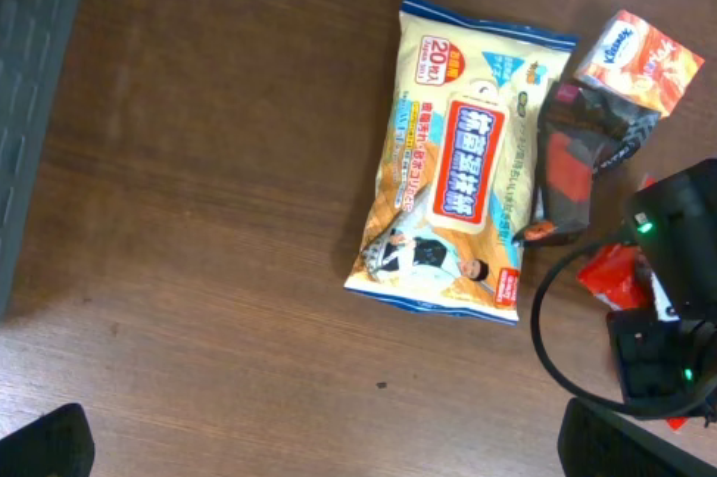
Question: Spin the picture a full turn in its own plane. Which side of the dark small packet at column 595, row 127 is the yellow pack on then, left or right? Format: JSON
Answer: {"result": "left"}

Question: Moving a pointer leftward across the image, is the small orange packet at column 638, row 65 reached after the yellow pack? Format: JSON
Answer: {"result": "no"}

Question: Relative to the small orange packet at column 638, row 65, is steering to the left a move away from or toward it? Format: JSON
Answer: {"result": "away from"}

